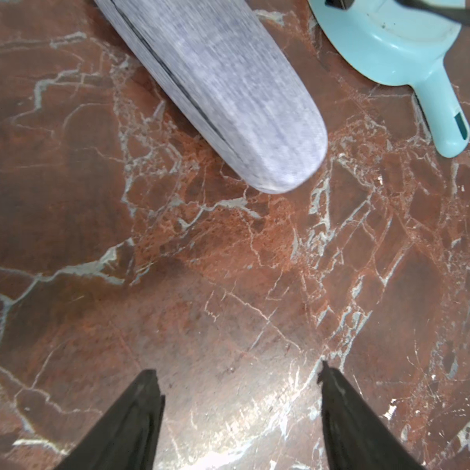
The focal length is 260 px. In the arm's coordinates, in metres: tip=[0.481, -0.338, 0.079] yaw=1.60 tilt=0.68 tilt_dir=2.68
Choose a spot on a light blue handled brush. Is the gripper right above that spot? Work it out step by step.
Light blue handled brush: at (394, 49)
Where the gripper would land: (201, 339)
Offset right in the picture ≈ 0.129 m
Offset up in the picture ≈ 0.183 m
Picture right, in the arm's axes = (cos(yaw), sin(yaw)) = (cos(1.60), sin(1.60)) = (-0.029, 1.000)
Picture up, in the arm's axes = (-sin(yaw), cos(yaw)) = (-1.000, -0.029)
Move = offset right · picture right + offset up · picture up = 0.129 · (-0.029, 1.000) + 0.183 · (-1.000, -0.029) = (-0.187, 0.124) m
Target = tip + move = (0.481, -0.338) + (-0.187, 0.124) = (0.294, -0.214) m
Length of the move = √((-0.187)² + 0.124²) = 0.224 m
Lined up (within 0.02 m)? 0.224 ≥ 0.02, so no
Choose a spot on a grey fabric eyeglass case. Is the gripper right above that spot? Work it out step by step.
Grey fabric eyeglass case: at (222, 82)
Where the gripper would land: (201, 339)
Offset right in the picture ≈ -0.001 m
Offset up in the picture ≈ 0.123 m
Picture right, in the arm's axes = (cos(yaw), sin(yaw)) = (cos(1.60), sin(1.60)) = (-0.029, 1.000)
Picture up, in the arm's axes = (-sin(yaw), cos(yaw)) = (-1.000, -0.029)
Move = offset right · picture right + offset up · picture up = -0.001 · (-0.029, 1.000) + 0.123 · (-1.000, -0.029) = (-0.123, -0.005) m
Target = tip + move = (0.481, -0.338) + (-0.123, -0.005) = (0.358, -0.343) m
Length of the move = √((-0.123)² + (-0.005)²) = 0.123 m
Lined up (within 0.02 m)? 0.123 ≥ 0.02, so no
